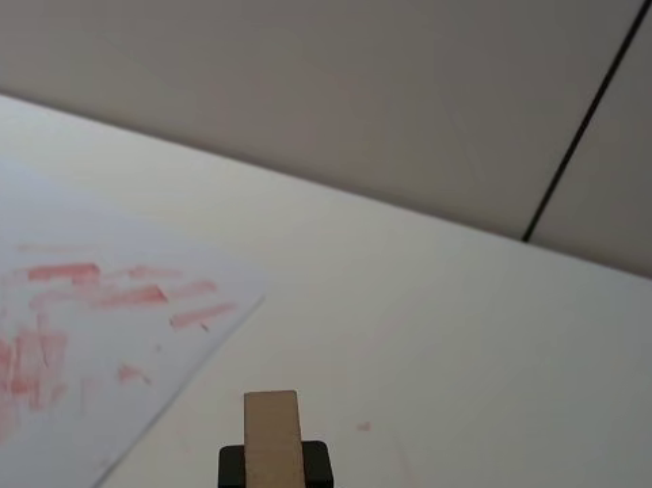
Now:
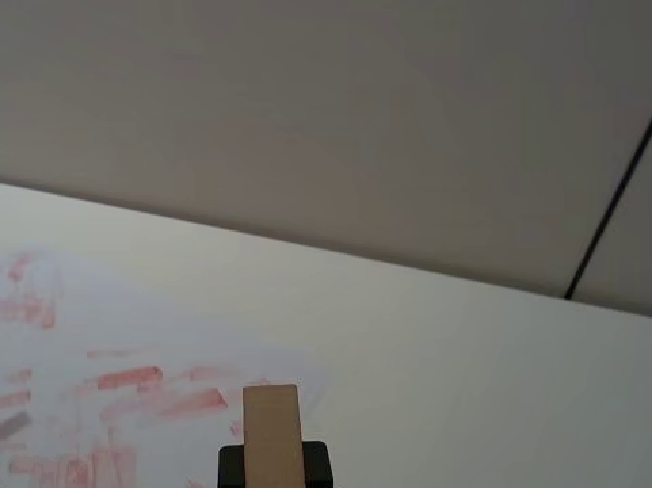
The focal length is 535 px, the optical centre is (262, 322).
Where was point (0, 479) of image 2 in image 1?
out of view
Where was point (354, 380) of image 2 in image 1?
[298, 287]
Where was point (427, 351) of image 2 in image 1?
[371, 268]
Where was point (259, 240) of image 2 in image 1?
[208, 165]
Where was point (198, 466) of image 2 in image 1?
[132, 353]
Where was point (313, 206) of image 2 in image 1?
[265, 134]
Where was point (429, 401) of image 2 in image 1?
[371, 310]
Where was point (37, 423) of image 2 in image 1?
out of view
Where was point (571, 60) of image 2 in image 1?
out of view
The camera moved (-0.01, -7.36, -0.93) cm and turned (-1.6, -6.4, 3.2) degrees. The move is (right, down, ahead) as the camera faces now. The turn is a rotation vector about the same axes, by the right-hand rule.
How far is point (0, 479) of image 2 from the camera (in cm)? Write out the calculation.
Match in image 1: out of view, so can't triangulate
Estimated depth ≈ 31.4 cm
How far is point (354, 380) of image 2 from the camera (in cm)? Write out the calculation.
Match in image 1: (298, 287)
Lens distortion: small
Corrected for the turn = (298, 287) rotated by (1.6, 6.4, -3.2) degrees = (356, 268)
Parallax in y = 268 − 380 = -112 px
Pixels from centre = 268 − 322 = -54 px
Depth = (focal length × move down − pixels from centre × move ahead) / parallax = (535 × (-7.36) − (-54) × (-0.93)) / (-112) = (-3937.6 − 50.22) / (-112) = -3987.82 / (-112) = 35.6 cm
